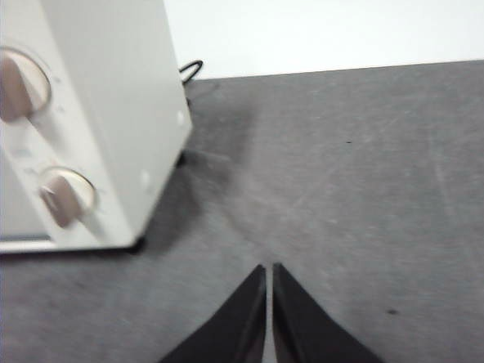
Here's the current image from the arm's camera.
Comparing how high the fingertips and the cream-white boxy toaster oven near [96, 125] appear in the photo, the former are lower.
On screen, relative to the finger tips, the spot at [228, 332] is lower.
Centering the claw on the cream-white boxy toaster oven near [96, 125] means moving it 11 cm left and 3 cm up.
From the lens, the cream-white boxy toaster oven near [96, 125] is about 23 cm away.
